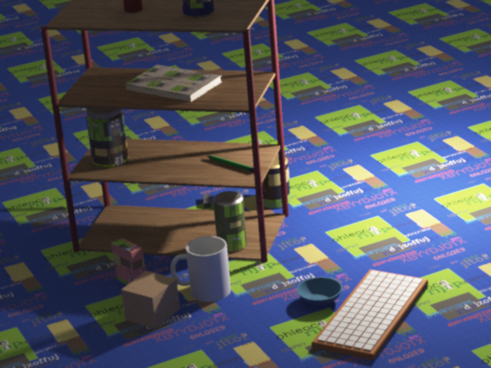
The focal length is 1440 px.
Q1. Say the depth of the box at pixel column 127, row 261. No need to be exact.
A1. 3.0 m

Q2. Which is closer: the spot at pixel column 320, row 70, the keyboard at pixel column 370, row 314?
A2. the keyboard at pixel column 370, row 314

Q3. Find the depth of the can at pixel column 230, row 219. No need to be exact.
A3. 3.1 m

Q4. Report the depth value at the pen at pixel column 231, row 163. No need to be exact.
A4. 3.1 m

